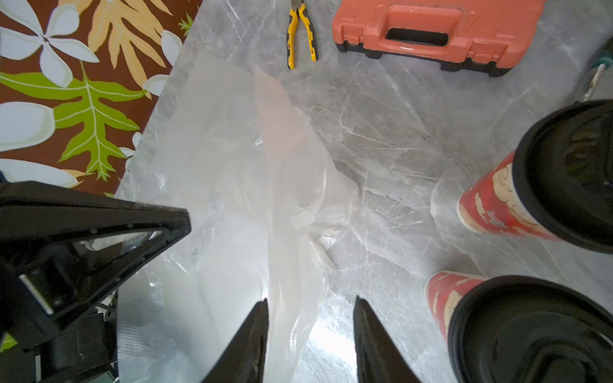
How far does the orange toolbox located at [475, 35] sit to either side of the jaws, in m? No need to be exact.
0.22m to the right

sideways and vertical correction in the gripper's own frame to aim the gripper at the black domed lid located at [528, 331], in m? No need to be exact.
0.12m to the right, 0.03m down

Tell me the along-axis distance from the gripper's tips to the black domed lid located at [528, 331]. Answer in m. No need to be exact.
Approx. 0.01m

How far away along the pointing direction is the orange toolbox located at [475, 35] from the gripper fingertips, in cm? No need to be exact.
Approx. 27cm

